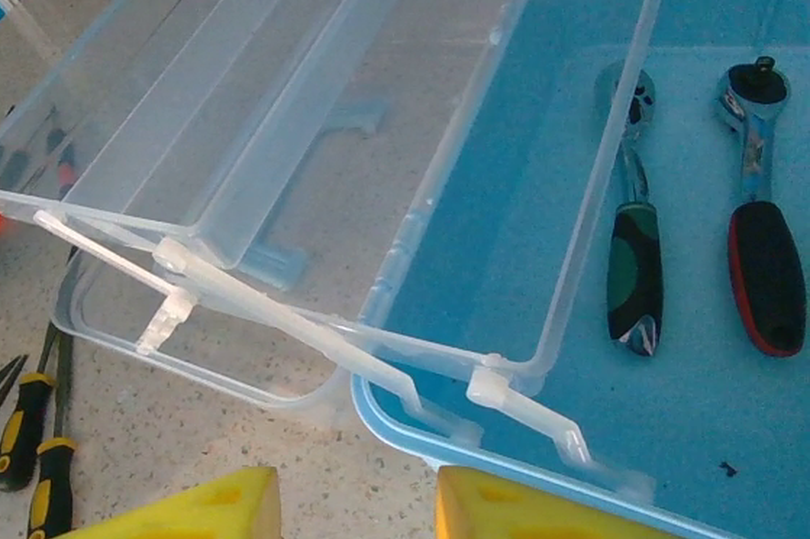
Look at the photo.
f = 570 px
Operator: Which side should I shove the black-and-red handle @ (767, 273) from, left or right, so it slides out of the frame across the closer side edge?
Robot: left
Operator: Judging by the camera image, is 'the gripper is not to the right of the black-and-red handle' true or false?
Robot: true
